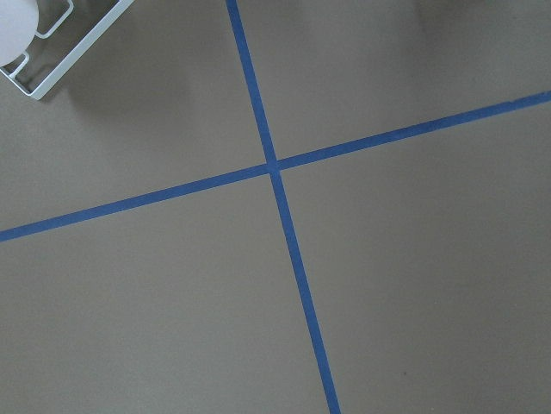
> How far off is the spot at pixel x=490, y=34 from whoever took this picture?
37.4cm
> Estimate depth: the spot at pixel x=56, y=327.
37.7cm
> Determine whether the spot at pixel x=337, y=174 is positioned at a distance of less than 60cm from the camera.
Yes
> Need depth of the spot at pixel x=505, y=73 from the camera.
37.3cm
> If you measured straight from the spot at pixel x=282, y=319 to the spot at pixel x=56, y=327 with a ruler, what would you get?
21.4cm
> I'd like the distance from the camera to the spot at pixel x=43, y=397.
37.6cm
> Guess how far the spot at pixel x=286, y=228 is from the lens.
37.4cm
> How much is the distance from the spot at pixel x=43, y=397 to the spot at pixel x=490, y=34?
54.1cm
